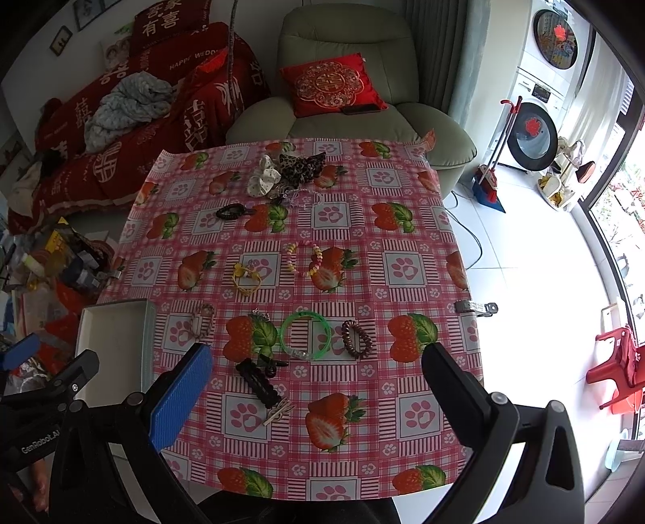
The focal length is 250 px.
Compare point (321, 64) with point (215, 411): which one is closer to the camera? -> point (215, 411)
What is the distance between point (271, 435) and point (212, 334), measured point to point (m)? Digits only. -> 0.185
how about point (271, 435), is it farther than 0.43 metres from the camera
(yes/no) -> No
